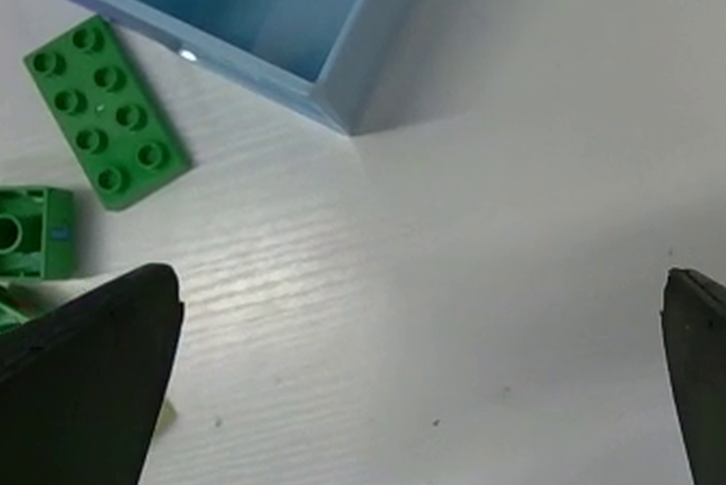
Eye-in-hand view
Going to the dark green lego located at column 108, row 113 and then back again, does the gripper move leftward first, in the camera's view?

Yes

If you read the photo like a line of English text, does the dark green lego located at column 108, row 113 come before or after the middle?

Before

